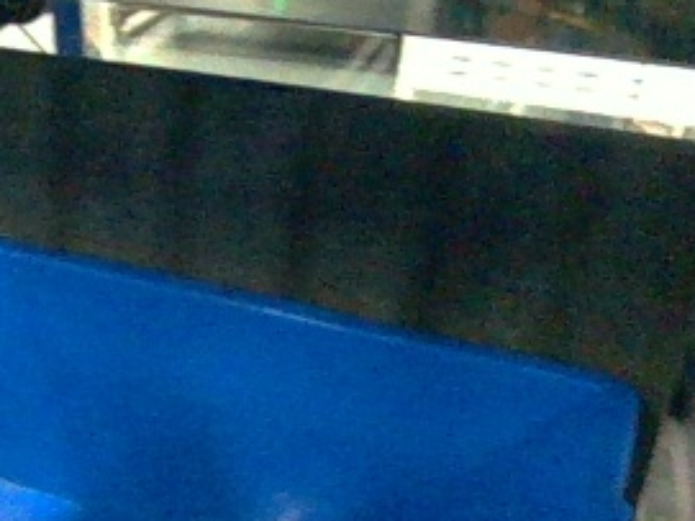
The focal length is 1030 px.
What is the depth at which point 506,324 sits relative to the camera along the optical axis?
21.50 inches

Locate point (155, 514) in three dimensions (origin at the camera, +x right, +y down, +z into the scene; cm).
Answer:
(-12.0, 15.9, 62.7)

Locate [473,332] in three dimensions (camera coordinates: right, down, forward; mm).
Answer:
(64, 38, 552)

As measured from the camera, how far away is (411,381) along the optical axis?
0.549 meters

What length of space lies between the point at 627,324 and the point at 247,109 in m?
0.224

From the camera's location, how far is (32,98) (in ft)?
1.951

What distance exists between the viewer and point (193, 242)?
58.6cm

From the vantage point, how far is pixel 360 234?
0.556 meters

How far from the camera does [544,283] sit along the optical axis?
1.757 ft

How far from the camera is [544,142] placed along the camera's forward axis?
52.0cm

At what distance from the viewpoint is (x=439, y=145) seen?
1.752 feet

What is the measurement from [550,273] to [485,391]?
0.221 feet

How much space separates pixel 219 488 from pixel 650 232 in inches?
10.99

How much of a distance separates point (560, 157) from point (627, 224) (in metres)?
0.045

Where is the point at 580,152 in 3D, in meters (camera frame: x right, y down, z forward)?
(0.109, -0.050, 0.517)

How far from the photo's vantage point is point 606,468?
0.464 m
